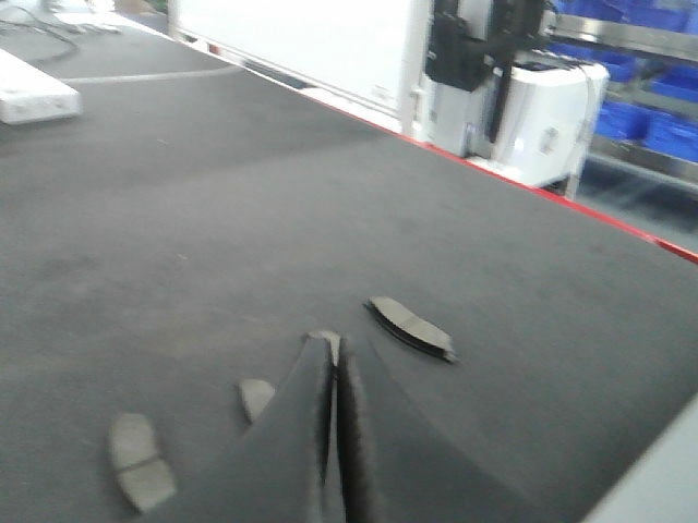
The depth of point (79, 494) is 37.4 cm.
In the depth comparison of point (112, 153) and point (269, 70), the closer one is point (112, 153).
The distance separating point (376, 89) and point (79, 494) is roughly 107.2 cm.
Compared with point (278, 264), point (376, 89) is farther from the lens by 60.2 cm.
